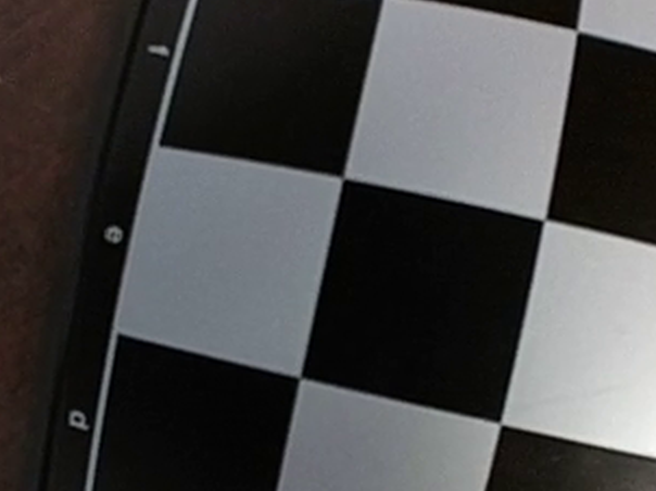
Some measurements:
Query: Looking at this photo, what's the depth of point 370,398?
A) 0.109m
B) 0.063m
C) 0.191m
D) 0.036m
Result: A) 0.109m
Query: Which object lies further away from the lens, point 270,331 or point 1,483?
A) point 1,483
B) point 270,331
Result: A) point 1,483
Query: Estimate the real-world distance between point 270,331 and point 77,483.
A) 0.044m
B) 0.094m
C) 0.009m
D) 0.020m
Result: A) 0.044m
